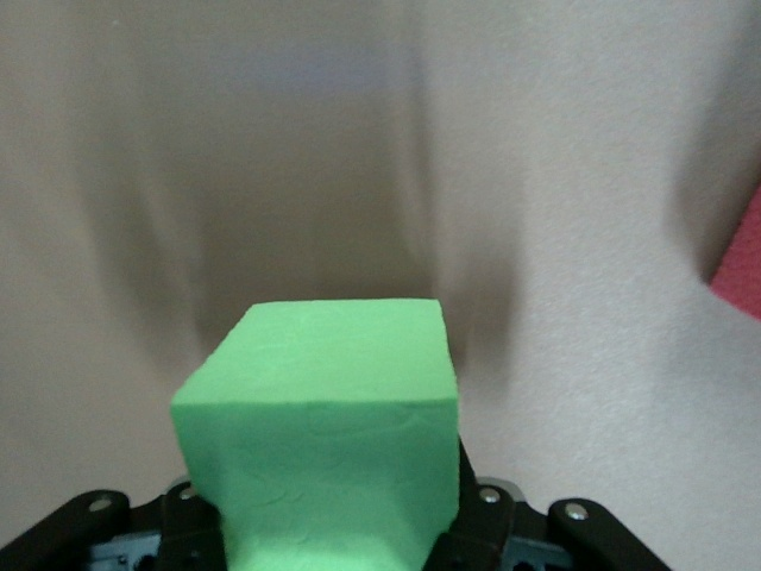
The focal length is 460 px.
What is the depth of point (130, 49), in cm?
14.7
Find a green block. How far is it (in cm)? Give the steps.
Pixel: (315, 422)
Opposite edges: (179, 439), (457, 433)
Apparent size = √((457 − 179)² + (439 − 433)²) = 278 px
Actual size ≈ 5.8 cm
Depth = focal length × actual size ÷ apparent size = 460 × 5.8 ÷ 278 = 9.6 cm
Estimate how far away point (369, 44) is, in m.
0.135
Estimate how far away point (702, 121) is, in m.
0.127
